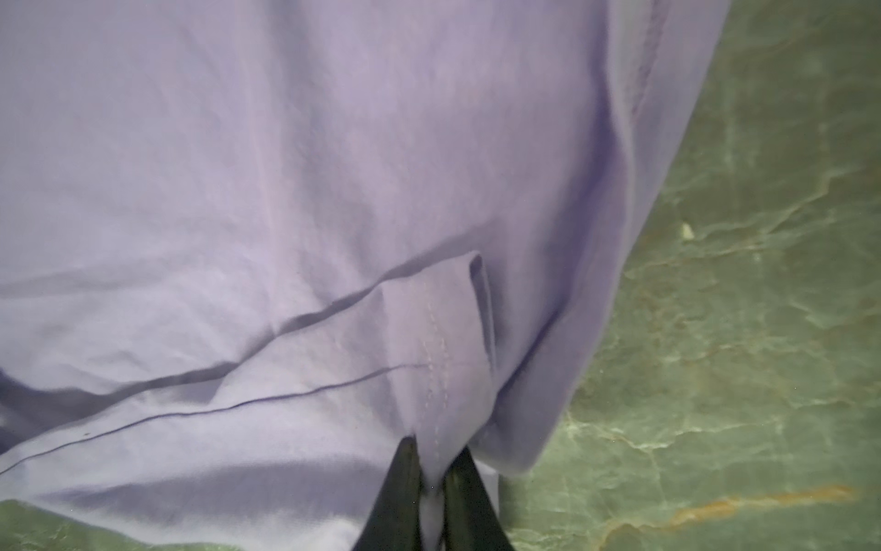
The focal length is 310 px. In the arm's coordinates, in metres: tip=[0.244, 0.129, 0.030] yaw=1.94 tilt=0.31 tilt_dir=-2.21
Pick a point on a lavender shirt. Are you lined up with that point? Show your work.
Lavender shirt: pixel (326, 203)
Where the gripper would land: (433, 450)
Offset right in the image ≈ -0.038 m
Offset up in the image ≈ 0.070 m
Image right, in the arm's axes = (cos(yaw), sin(yaw)) = (cos(1.94), sin(1.94)) = (-0.361, 0.933)
Image up, in the arm's axes = (-sin(yaw), cos(yaw)) = (-0.933, -0.361)
Move = offset right × image right + offset up × image up = -0.038 × (-0.361, 0.933) + 0.070 × (-0.933, -0.361) = (-0.052, -0.061) m
Target = tip + move = (0.244, 0.129) + (-0.052, -0.061) = (0.192, 0.068) m
Distance to move = √((-0.052)² + (-0.061)²) = 0.080 m
Lined up (within 0.02 m)? 0.080 ≥ 0.02, so no
